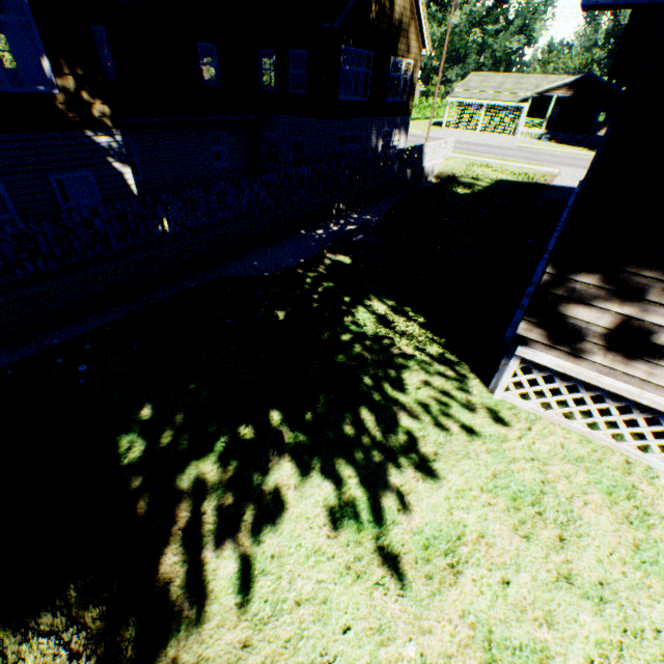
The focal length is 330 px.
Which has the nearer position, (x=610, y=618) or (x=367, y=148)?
(x=610, y=618)

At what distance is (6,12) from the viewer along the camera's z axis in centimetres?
963

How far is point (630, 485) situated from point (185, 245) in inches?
421

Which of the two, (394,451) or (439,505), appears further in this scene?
(394,451)

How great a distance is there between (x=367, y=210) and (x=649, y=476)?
14722 millimetres

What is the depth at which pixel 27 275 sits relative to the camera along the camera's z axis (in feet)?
23.0

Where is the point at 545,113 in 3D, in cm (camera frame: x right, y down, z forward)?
(2773, -2841, 4319)

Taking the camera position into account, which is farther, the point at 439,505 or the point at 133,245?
the point at 133,245

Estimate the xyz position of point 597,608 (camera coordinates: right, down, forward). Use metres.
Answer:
(2.53, 2.64, 3.17)

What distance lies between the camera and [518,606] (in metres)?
3.14

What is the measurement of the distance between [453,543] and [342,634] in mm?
1426

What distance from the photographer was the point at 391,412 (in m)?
4.95

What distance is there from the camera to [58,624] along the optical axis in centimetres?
209

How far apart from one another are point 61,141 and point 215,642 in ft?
36.5

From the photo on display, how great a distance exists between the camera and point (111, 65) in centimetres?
1266

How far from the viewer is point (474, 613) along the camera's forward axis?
3082 millimetres

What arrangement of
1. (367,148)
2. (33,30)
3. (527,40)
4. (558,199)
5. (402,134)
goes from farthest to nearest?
(527,40), (402,134), (367,148), (558,199), (33,30)

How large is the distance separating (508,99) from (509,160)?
24522 millimetres

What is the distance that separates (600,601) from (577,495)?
1.13 m

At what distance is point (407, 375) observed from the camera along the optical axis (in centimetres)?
562

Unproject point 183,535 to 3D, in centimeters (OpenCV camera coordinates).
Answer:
(-155, 212, 346)

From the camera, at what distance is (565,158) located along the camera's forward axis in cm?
2906

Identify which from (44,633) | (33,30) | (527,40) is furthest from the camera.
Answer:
(527,40)
